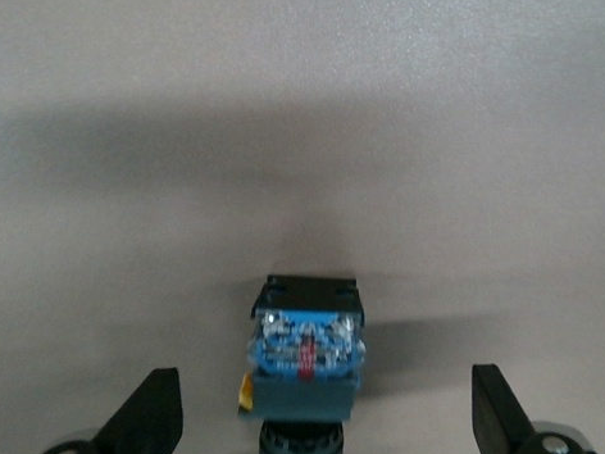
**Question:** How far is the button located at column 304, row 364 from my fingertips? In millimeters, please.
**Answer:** 12 mm

